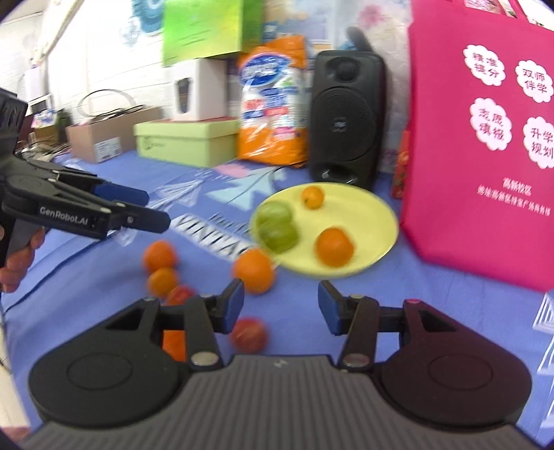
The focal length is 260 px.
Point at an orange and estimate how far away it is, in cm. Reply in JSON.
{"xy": [254, 270], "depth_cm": 23.6}
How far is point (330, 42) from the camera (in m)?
0.415
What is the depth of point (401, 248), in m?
0.287
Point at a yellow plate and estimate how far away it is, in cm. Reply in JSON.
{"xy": [356, 214], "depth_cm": 35.1}
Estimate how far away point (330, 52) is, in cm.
33.6
